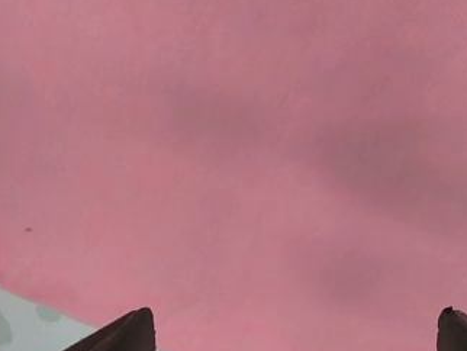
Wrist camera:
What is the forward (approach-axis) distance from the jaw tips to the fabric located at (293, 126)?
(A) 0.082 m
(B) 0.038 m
A

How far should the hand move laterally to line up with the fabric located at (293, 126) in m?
0.001 m to the left

